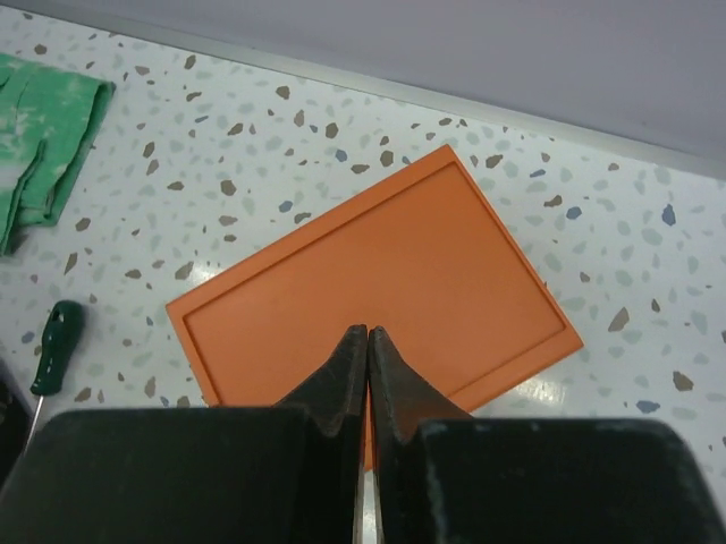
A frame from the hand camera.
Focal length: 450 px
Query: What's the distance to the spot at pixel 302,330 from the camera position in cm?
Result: 29.8
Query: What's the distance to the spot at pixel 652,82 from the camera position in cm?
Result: 38.3
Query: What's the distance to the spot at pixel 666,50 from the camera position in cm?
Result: 34.8
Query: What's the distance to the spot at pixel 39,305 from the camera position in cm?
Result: 48.6
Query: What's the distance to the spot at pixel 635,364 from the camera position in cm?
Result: 40.6
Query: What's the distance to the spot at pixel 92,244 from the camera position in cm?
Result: 49.4
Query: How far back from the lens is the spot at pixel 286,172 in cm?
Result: 48.5
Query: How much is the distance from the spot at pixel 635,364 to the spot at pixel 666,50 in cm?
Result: 26.6
